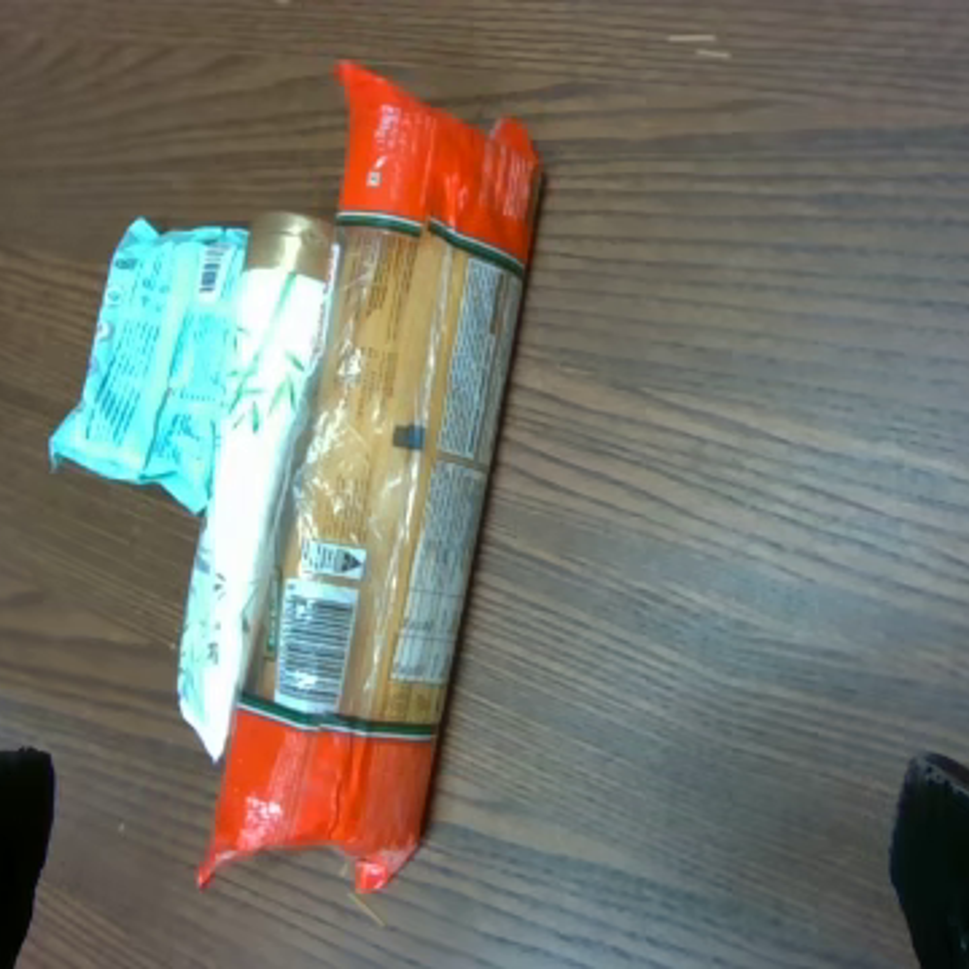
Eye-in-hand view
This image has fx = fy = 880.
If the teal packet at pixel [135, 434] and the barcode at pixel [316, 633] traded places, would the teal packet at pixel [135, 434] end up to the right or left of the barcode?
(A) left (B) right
(B) right
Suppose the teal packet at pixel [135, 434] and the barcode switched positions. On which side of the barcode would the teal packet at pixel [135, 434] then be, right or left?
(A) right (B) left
(A) right
